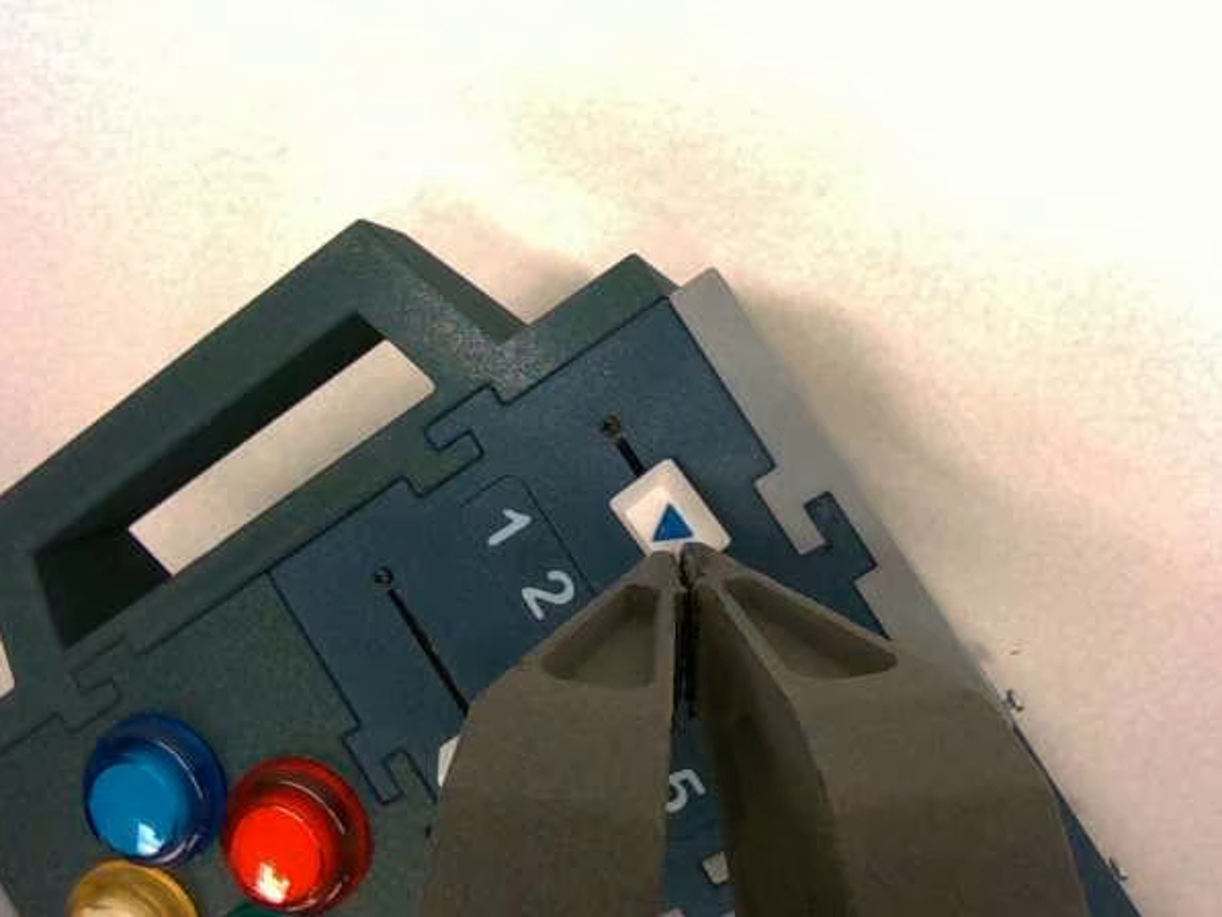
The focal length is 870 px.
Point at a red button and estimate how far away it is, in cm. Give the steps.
Pixel: (295, 834)
Edge pixels: (224, 835), (369, 835)
Apparent size = 369 - 224 = 145 px
Real size: about 2.9 cm
Depth = focal length * real size / apparent size = 870 * 2.9 / 145 = 17.4 cm
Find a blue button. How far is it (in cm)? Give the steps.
Pixel: (150, 778)
Edge pixels: (154, 715), (154, 862)
Apparent size = 862 - 715 = 147 px
Real size: about 3.0 cm
Depth = focal length * real size / apparent size = 870 * 3.0 / 147 = 17.8 cm
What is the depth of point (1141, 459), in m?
0.23
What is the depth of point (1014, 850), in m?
0.07
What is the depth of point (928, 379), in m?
0.24
